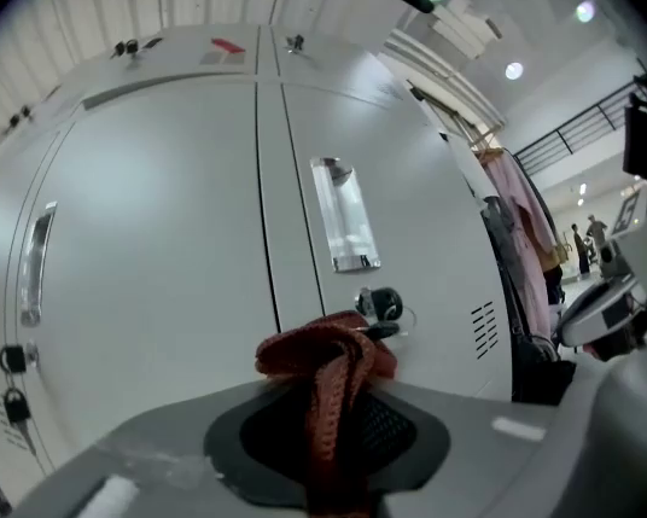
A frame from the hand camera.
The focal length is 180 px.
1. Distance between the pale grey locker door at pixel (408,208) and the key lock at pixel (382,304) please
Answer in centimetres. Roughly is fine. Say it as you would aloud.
Twelve centimetres
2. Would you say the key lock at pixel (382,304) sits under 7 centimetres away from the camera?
No
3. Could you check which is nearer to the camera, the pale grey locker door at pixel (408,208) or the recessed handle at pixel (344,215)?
The recessed handle
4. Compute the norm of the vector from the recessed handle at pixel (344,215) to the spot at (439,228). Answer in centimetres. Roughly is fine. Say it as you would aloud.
Thirteen centimetres
